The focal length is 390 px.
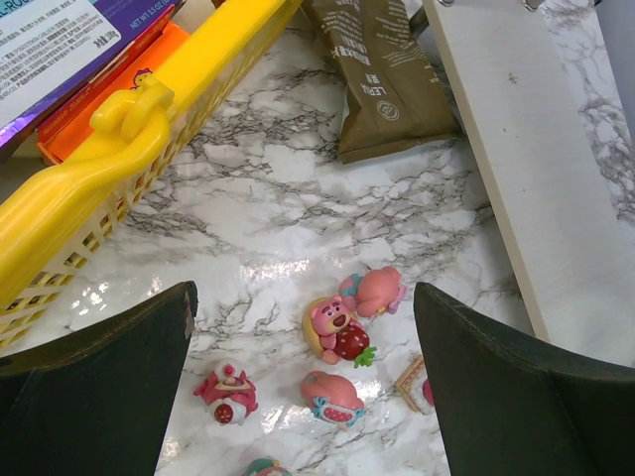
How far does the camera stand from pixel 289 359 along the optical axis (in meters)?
0.365

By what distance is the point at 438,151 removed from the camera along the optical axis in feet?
1.611

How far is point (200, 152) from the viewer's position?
1.211 feet

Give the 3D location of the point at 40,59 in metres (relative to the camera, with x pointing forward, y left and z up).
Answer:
(0.168, 0.123, 0.080)

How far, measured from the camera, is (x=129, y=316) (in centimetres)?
10.6

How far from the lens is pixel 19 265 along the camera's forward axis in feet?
0.328

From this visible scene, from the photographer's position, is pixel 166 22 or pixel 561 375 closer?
pixel 561 375

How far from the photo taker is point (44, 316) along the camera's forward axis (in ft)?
0.970

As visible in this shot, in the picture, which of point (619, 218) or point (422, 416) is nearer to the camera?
point (422, 416)

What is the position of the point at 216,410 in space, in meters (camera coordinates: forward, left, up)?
(0.278, 0.074, -0.120)

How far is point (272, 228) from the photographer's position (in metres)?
0.384

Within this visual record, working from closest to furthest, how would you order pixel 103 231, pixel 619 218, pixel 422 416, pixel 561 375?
1. pixel 561 375
2. pixel 103 231
3. pixel 422 416
4. pixel 619 218

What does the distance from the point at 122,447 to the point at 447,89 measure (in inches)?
20.83

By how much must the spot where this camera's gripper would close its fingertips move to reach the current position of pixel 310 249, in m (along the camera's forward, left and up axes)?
(0.246, 0.004, 0.012)

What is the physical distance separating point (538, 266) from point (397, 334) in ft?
0.578

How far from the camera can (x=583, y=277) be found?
1.498 feet

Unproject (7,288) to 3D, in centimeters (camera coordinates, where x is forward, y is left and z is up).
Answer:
(10.2, 8.3, -1.2)

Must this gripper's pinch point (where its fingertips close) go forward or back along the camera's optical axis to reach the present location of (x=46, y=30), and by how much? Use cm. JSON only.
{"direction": "forward", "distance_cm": 2.3}

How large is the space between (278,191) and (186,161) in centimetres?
9.2

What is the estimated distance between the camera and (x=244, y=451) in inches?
13.15

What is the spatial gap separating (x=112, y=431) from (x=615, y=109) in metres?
0.871

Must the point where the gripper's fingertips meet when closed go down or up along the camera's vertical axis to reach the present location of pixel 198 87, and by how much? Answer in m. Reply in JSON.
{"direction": "up", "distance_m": 0.073}

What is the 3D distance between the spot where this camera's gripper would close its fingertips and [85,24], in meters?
0.166

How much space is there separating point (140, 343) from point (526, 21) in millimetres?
612

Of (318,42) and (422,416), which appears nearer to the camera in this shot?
(422,416)

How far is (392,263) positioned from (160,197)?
247 mm

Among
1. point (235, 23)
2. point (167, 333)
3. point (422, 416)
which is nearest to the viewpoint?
point (167, 333)
